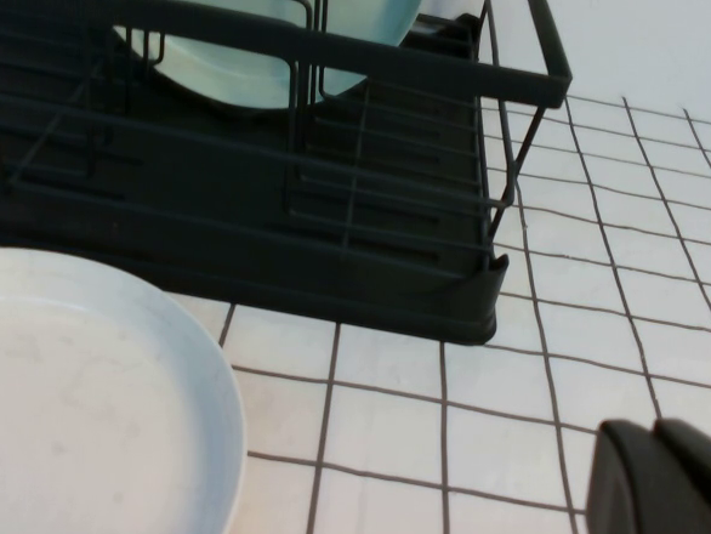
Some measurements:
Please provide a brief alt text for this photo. A black rack holding a pale plate stands on a white surface with dark grid lines, with another plate lying in front of it.
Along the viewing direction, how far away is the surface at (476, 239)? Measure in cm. 36.3 cm
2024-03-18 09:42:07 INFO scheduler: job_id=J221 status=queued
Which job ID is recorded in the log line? The recorded job ID is J221.
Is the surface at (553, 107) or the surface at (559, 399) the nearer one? the surface at (553, 107)
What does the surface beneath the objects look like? White with a dark grid pattern
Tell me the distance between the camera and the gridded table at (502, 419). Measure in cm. 30.0 cm
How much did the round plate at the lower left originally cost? The photo does not show what the plate cost, so its price cannot be determined.
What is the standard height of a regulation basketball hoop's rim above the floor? 10 feet (about 3.05 metres)
